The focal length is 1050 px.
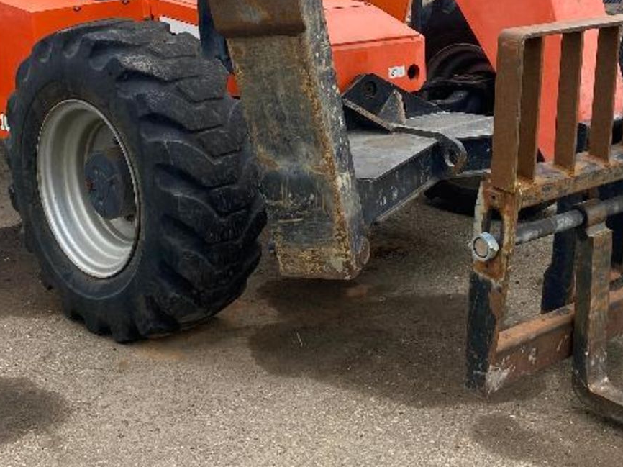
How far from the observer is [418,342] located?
4146 millimetres

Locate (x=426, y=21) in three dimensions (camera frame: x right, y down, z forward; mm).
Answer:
(581, -1079, 5273)

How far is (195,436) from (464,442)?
87 cm

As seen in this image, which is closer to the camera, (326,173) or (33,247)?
(326,173)

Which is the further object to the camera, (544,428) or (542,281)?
(542,281)

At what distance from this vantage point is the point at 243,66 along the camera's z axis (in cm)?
325

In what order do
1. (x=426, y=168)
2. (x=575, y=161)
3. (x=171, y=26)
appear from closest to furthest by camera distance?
(x=575, y=161), (x=426, y=168), (x=171, y=26)

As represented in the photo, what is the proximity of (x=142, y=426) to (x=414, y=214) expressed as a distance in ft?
8.04

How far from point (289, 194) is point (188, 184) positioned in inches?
19.3

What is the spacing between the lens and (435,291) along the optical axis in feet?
15.2

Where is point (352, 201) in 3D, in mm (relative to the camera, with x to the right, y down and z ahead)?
(125, -98, 3262)

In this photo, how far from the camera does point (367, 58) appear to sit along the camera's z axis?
174 inches

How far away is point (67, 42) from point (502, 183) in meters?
1.88

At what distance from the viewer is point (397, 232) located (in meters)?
5.45

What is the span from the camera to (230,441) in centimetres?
353

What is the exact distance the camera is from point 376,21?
4618 mm

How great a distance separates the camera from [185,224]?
3669mm

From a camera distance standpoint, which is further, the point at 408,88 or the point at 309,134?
the point at 408,88

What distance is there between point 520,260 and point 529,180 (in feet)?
6.87

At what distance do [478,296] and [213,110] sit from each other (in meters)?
1.19

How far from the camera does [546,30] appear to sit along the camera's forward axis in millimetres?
2817

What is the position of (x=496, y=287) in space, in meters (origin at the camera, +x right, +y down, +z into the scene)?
(0.53, 0.16, 3.02)

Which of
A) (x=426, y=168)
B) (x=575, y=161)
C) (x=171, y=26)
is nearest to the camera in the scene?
(x=575, y=161)
